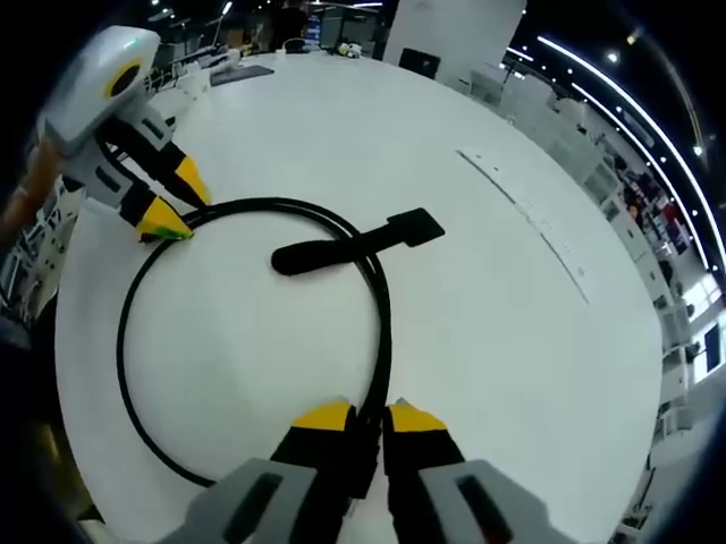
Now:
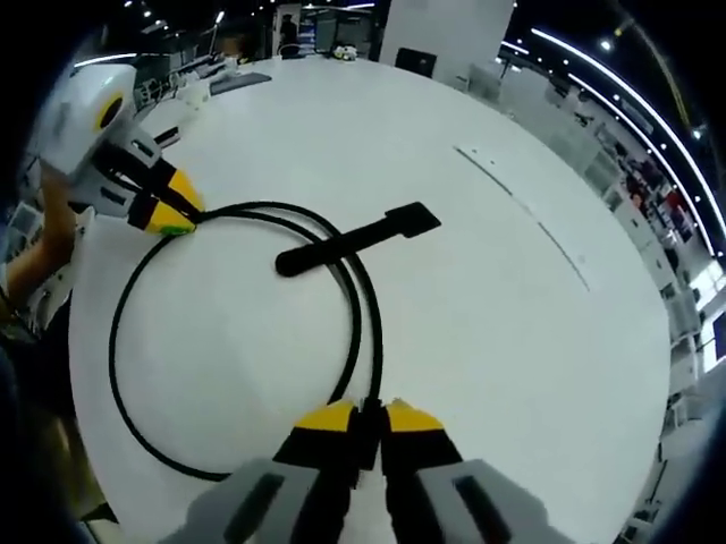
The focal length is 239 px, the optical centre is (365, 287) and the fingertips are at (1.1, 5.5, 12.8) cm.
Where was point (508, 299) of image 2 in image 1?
[509, 311]
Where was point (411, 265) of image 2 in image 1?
[415, 272]
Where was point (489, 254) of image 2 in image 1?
[491, 264]
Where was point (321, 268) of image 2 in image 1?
[322, 273]
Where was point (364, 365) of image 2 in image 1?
[364, 368]
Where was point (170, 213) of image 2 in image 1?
[166, 212]
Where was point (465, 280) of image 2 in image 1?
[467, 291]
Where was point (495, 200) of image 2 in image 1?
[498, 207]
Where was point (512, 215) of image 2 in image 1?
[514, 224]
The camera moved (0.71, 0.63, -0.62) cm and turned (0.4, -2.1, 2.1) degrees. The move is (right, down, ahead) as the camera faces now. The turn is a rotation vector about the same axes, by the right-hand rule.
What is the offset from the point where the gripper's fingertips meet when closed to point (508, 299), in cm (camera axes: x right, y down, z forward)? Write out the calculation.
Same point in image 1: (509, 311)
Lens distortion: too large to triangulate
Depth by eye: about 17.5 cm
Right of the camera: about 12.0 cm
Down from the camera: about 1.0 cm
Offset = (right, down, depth) - fingertips = (12.0, 1.0, 17.5) - (1.1, 5.5, 12.8) = (10.9, -4.5, 4.7) cm
Between the fingers? no
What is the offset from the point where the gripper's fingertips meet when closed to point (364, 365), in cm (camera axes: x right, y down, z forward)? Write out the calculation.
Same point in image 1: (364, 368)
Lens distortion: too large to triangulate
Depth by eye: about 13.6 cm
Right of the camera: about -0.1 cm
Down from the camera: about 4.6 cm
Offset = (right, down, depth) - fingertips = (-0.1, 4.6, 13.6) - (1.1, 5.5, 12.8) = (-1.2, -0.9, 0.8) cm
Between the fingers? maybe
